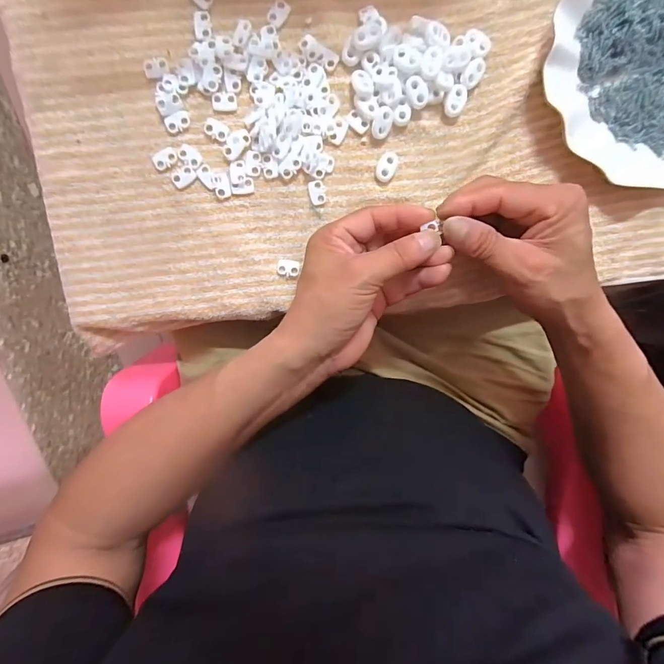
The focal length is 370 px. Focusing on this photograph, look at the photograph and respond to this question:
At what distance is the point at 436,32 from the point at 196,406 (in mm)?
324

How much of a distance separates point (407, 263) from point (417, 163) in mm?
109

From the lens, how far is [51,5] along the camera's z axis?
0.273 m

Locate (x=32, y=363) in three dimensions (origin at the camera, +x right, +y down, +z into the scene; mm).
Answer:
(-641, 69, 803)

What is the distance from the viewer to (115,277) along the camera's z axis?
1.010 ft

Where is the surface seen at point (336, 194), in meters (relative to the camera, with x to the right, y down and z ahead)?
(0.004, -0.112, 0.307)

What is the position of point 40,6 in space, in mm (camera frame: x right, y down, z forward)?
(-212, -237, 273)

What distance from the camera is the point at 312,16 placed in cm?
28.0

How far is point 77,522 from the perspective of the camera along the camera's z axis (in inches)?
10.48

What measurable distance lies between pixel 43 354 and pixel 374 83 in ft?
2.851

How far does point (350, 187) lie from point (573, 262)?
0.170 m

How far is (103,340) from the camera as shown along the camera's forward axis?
33.4 centimetres

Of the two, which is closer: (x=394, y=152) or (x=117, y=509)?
(x=117, y=509)

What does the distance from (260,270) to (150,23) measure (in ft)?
0.640

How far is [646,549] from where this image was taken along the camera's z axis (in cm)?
30.0

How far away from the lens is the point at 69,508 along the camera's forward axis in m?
0.267

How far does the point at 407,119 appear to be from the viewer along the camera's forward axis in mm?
292

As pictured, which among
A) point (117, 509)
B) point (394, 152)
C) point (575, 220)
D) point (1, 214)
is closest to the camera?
point (575, 220)

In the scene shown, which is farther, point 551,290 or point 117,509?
point 117,509

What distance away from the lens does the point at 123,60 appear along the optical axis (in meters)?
0.281

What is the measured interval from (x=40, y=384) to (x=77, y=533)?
706 millimetres

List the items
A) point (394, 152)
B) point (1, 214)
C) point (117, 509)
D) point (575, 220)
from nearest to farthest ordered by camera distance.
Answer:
point (575, 220), point (117, 509), point (394, 152), point (1, 214)

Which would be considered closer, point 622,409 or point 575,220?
point 575,220
